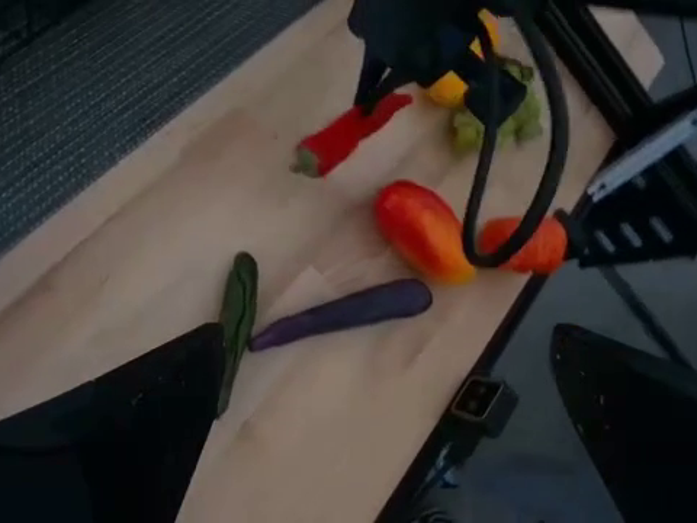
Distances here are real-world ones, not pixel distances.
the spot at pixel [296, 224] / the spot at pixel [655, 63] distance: 64 cm
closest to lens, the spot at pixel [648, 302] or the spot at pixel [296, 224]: the spot at pixel [296, 224]
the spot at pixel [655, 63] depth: 70 cm
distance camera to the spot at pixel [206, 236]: 39 cm
